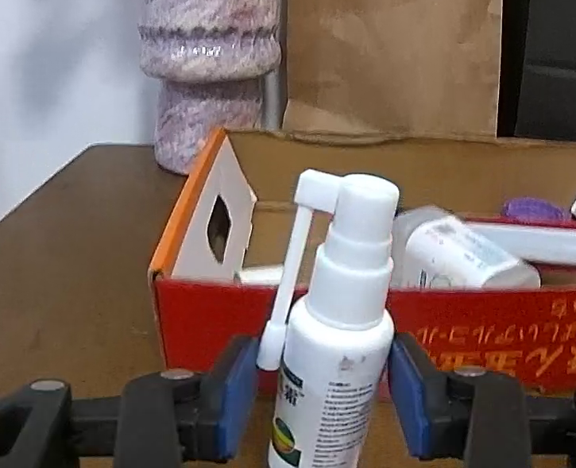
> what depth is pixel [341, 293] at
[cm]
13.7 cm
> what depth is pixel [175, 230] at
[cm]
29.3 cm
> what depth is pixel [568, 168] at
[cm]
46.1 cm
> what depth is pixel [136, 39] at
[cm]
61.7 cm
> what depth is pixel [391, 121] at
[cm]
54.1 cm
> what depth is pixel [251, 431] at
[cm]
27.0 cm
